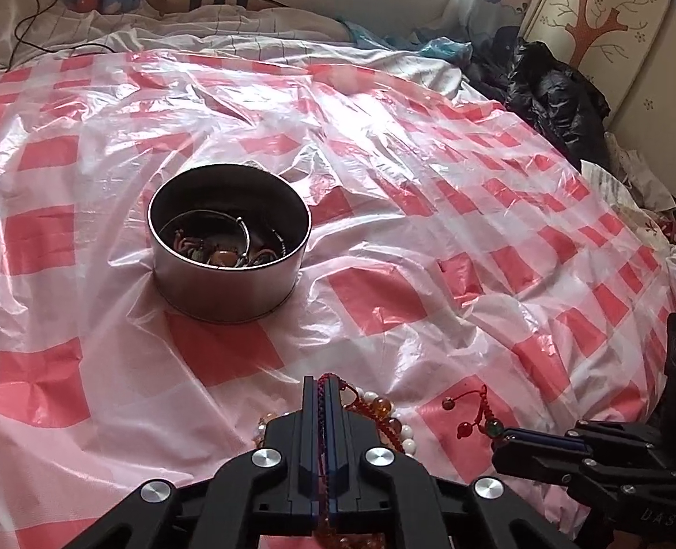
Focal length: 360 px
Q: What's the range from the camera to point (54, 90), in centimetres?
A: 29.8 centimetres or so.
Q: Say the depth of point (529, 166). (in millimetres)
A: Roughly 667 millimetres.
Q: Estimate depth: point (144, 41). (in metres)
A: Close to 0.517 metres.
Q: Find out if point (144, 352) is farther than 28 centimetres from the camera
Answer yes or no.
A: no
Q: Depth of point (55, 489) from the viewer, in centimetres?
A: It's about 8.3 centimetres away.
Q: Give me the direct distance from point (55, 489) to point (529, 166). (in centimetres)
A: ~84.5 centimetres
